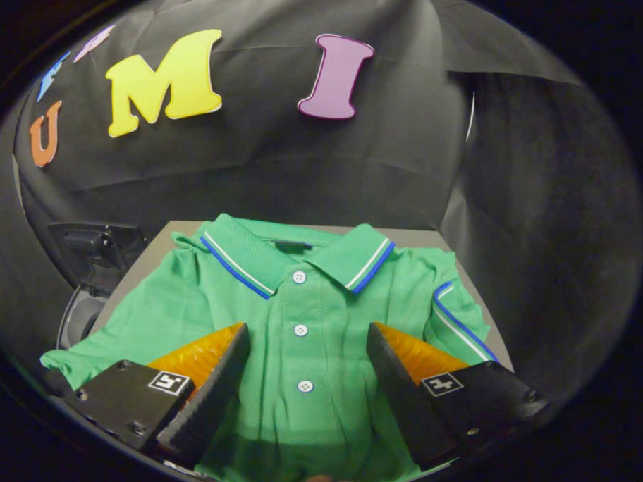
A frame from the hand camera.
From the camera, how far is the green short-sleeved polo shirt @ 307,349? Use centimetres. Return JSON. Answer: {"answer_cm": 12.4}
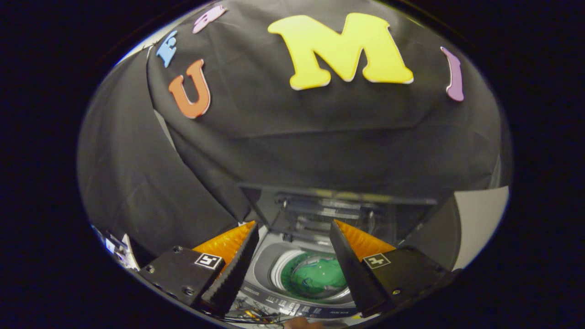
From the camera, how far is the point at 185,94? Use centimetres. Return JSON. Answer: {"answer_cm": 47.9}
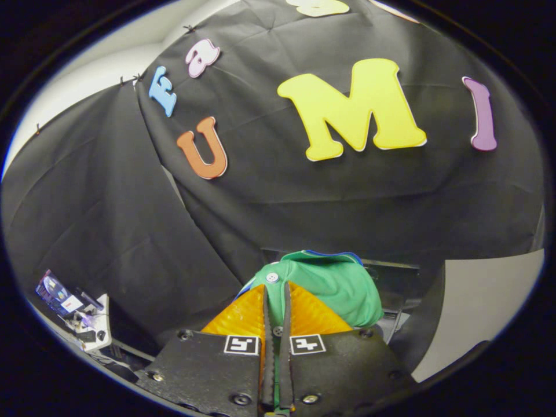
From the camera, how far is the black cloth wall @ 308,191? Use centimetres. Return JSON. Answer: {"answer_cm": 66.0}
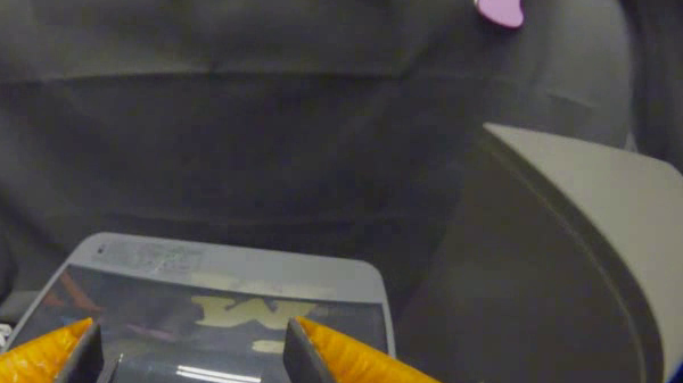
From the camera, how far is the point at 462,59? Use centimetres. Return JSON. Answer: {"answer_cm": 38.3}
